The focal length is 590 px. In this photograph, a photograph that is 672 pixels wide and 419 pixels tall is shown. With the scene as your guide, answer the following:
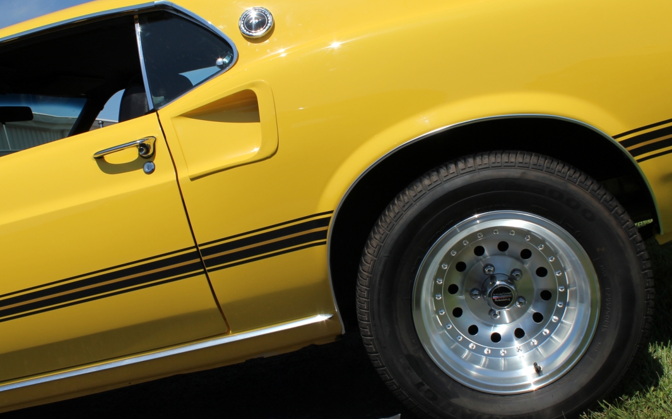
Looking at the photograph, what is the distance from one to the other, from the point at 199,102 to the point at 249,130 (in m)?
0.19

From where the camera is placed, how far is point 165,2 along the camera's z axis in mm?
1969

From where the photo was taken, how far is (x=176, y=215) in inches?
72.1

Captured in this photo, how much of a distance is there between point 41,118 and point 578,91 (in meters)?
2.00

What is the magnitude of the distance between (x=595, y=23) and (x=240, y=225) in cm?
124

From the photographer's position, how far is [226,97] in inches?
72.6

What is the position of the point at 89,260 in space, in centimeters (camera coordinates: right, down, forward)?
(-78, 16, 187)

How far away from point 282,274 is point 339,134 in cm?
48

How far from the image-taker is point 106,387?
6.75ft

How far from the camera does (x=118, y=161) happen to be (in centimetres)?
185

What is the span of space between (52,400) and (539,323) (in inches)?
67.0

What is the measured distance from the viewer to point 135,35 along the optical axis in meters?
2.00

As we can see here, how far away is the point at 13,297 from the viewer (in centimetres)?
193

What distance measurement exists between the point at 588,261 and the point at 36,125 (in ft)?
6.75

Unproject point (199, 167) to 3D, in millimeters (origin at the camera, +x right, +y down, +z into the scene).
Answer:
(-421, -129, 1815)

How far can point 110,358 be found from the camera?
2.00m

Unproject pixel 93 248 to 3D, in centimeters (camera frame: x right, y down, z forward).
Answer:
(-77, 12, 187)

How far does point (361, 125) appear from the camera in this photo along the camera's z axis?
5.89 ft
